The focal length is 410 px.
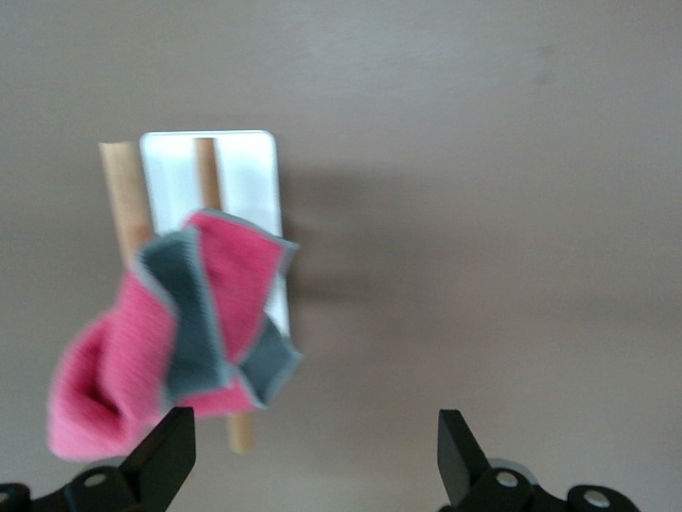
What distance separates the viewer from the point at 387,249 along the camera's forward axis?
38.5 centimetres

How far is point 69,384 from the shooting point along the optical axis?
0.193 meters

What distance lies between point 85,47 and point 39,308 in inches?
9.39

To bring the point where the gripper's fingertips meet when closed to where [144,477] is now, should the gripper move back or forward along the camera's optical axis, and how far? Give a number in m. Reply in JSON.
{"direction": "back", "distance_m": 0.050}

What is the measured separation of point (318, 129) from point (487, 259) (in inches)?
7.81

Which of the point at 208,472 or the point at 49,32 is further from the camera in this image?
the point at 208,472

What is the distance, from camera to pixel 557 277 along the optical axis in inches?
15.90

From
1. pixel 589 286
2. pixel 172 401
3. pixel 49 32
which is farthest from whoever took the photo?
pixel 589 286

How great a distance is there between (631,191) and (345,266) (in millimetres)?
273

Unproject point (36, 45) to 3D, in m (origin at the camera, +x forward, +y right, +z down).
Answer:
(0.314, -0.235, -0.165)

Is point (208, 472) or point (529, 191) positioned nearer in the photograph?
point (529, 191)

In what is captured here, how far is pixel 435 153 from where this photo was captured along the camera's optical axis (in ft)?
1.172

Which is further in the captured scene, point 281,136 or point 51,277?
point 51,277

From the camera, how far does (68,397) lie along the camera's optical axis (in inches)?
7.50

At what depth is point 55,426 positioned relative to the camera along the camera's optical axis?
19.0 centimetres

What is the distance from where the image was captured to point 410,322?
0.412 m

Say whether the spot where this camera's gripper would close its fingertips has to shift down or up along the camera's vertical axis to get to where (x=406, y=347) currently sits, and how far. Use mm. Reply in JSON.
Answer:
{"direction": "down", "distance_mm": 26}

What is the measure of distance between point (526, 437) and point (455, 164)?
0.328 meters

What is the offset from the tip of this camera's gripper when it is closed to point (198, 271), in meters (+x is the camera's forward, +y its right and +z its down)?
(0.065, -0.071, -0.056)

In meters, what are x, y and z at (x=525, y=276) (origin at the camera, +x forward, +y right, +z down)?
(0.402, 0.177, 0.016)

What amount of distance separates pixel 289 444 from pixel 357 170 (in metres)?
0.308

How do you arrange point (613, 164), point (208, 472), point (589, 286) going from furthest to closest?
point (208, 472) > point (589, 286) > point (613, 164)

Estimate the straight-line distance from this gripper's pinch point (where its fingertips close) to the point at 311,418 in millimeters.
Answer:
304

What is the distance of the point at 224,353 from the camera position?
251 millimetres

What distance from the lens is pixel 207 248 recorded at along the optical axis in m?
0.248

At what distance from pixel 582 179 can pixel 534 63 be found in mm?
113

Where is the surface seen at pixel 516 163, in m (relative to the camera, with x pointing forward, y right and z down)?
(0.364, 0.152, -0.086)
